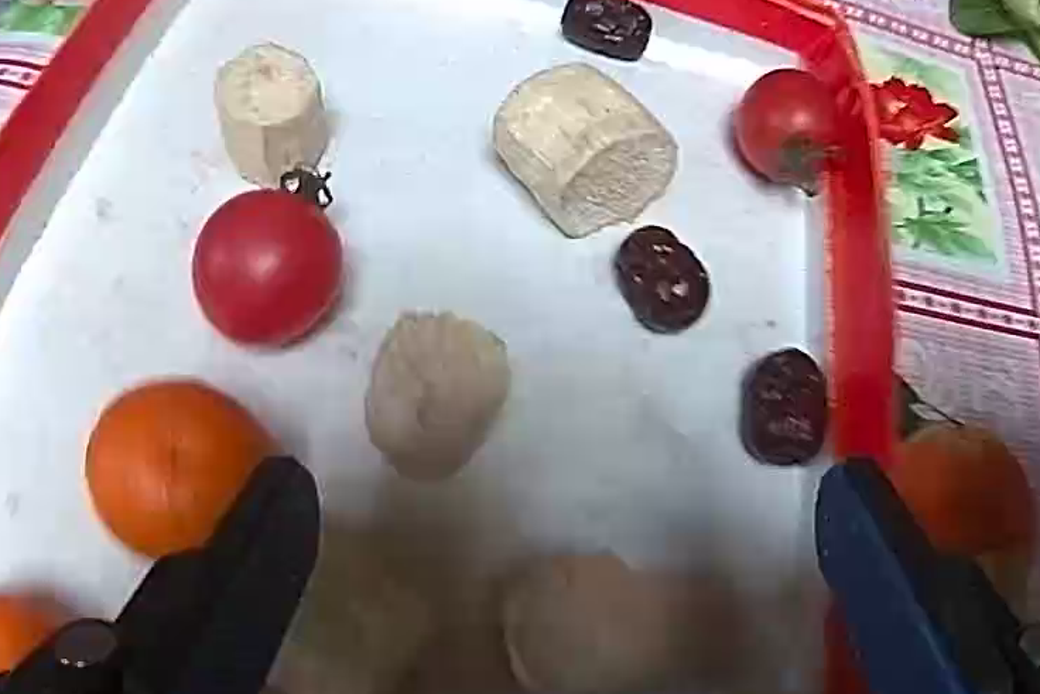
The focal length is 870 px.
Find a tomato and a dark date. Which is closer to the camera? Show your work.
Tomato: at (264, 265), depth ≈ 16.5 cm
Dark date: at (664, 283), depth ≈ 19.5 cm
Compare the depths: 16.5 < 19.5
Closer: tomato
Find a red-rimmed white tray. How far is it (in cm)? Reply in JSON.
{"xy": [52, 290], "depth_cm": 17.8}
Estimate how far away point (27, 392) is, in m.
0.163
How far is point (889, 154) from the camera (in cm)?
25.9
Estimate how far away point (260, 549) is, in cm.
9.5
